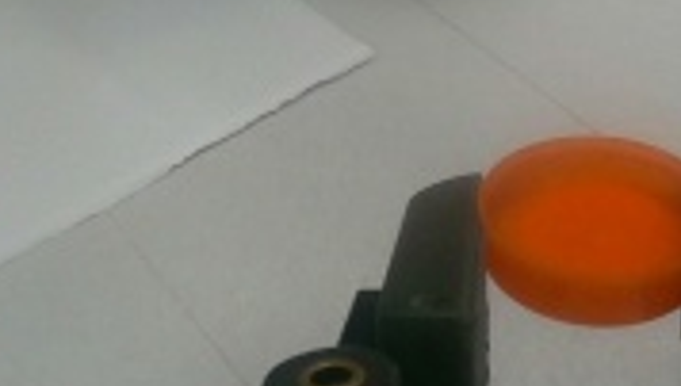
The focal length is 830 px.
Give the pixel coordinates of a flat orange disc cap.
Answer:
[598,231]

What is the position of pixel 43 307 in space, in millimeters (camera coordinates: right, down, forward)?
(-51, 21, 161)

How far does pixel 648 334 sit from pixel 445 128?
2.54 inches

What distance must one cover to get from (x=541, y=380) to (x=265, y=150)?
77 millimetres

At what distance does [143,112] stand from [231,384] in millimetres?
72

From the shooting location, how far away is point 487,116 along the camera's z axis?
0.605ft

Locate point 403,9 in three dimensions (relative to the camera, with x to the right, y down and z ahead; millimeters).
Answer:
(17, -46, 211)

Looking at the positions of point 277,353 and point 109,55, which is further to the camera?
point 109,55

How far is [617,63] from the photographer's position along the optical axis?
19.4 cm

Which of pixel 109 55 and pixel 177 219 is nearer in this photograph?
pixel 177 219

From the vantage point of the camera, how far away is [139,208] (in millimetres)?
175

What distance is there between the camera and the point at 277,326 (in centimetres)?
15.4

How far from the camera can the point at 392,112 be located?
0.188 m

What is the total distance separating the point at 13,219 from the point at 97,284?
2.5 centimetres

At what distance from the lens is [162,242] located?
0.552ft

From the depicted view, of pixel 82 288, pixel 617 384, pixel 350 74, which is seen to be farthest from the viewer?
pixel 350 74

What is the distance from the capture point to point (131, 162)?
0.601ft

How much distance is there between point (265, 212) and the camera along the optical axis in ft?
0.561
